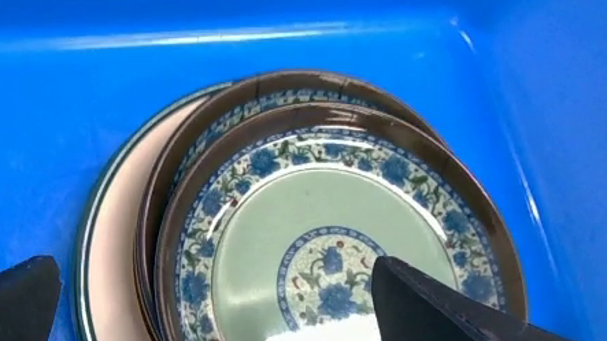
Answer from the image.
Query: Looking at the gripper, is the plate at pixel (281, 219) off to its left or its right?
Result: Right
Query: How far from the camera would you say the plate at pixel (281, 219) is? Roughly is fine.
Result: 22 cm
